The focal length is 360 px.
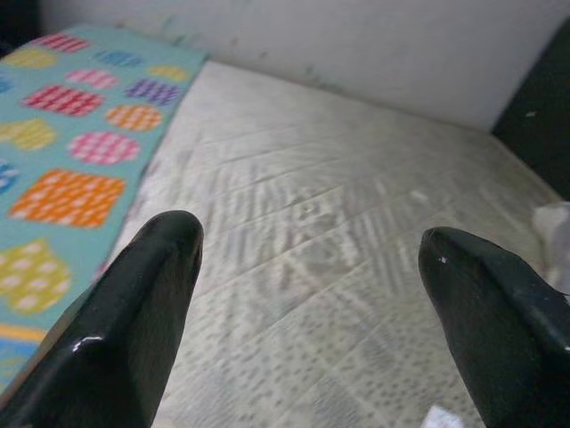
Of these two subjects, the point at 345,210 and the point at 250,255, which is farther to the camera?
the point at 345,210

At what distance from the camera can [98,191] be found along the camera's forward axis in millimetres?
636

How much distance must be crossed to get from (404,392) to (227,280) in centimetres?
29.6

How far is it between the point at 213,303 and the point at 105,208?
259 mm

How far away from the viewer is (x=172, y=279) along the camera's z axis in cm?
7.8

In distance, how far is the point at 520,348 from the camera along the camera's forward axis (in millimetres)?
62

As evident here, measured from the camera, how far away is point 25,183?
60.4cm

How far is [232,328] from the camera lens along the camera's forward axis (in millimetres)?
498

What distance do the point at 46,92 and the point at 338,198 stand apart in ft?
2.38

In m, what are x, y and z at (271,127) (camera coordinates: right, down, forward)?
(-0.052, -0.248, 1.028)

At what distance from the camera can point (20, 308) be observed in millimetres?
441

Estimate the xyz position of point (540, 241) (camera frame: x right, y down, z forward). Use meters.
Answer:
(0.656, 0.067, 0.946)

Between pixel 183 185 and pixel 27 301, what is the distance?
1.091ft

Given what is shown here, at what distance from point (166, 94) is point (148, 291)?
1.05 m

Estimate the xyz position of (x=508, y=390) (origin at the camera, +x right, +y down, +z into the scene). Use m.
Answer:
(0.040, 0.032, 0.065)

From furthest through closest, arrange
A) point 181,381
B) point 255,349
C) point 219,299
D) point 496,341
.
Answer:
point 219,299 → point 255,349 → point 181,381 → point 496,341

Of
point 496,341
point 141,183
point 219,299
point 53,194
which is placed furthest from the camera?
point 141,183

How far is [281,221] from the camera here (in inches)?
27.90

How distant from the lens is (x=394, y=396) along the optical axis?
0.48 metres

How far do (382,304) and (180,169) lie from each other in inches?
18.79

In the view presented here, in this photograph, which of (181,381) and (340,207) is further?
(340,207)

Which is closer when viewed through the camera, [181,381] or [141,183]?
[181,381]

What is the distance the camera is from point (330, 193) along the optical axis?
33.00 inches
